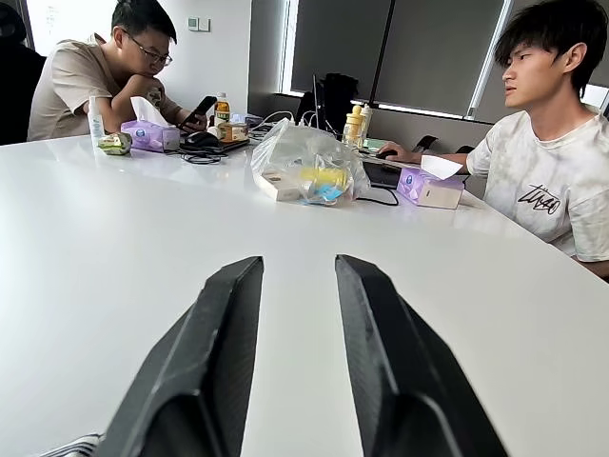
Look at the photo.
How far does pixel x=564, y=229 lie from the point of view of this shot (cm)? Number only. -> 72.4
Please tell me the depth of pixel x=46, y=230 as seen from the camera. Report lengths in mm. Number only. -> 346
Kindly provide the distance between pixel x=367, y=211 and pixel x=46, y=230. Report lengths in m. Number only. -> 0.498
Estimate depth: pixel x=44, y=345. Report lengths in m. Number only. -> 0.202
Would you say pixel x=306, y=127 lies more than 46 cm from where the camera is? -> yes
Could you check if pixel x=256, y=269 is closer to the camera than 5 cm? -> no
